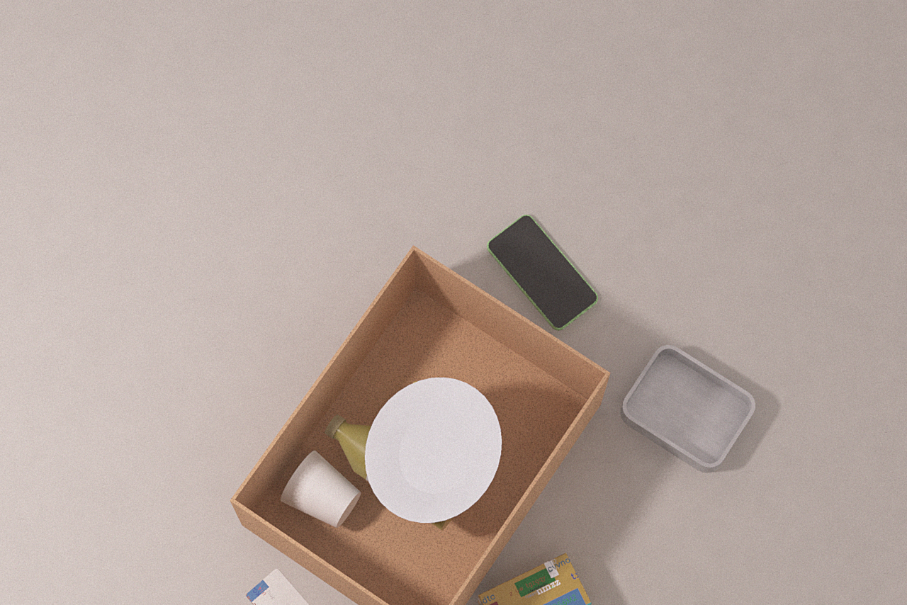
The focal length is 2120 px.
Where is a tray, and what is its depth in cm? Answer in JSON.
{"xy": [687, 409], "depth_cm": 282.2}
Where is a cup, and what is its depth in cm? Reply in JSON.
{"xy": [320, 491], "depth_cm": 271.4}
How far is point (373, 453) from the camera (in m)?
2.696
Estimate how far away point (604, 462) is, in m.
2.804
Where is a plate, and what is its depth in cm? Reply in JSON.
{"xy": [433, 450], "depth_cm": 267.8}
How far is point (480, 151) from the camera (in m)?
2.926
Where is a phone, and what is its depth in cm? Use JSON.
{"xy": [542, 272], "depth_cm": 286.9}
